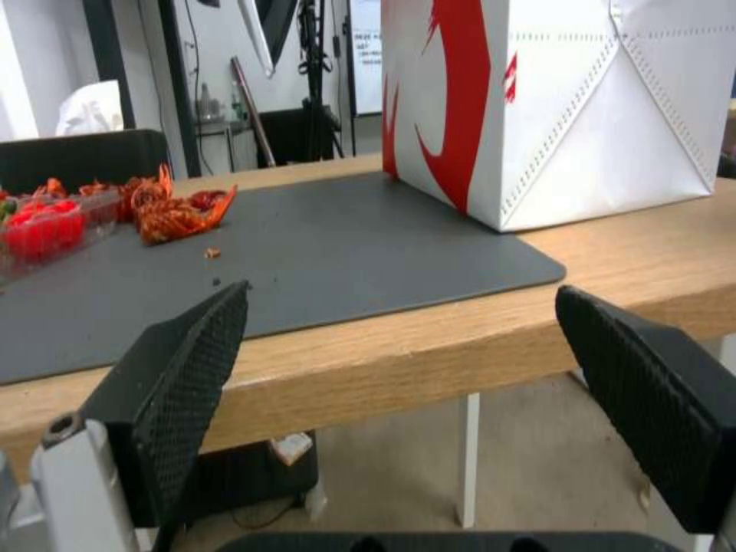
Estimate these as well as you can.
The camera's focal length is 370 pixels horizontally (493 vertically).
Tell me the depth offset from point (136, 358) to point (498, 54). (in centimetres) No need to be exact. roughly 16 cm
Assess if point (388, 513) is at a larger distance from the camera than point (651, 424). yep
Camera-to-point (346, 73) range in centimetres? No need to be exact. roughly 252 cm
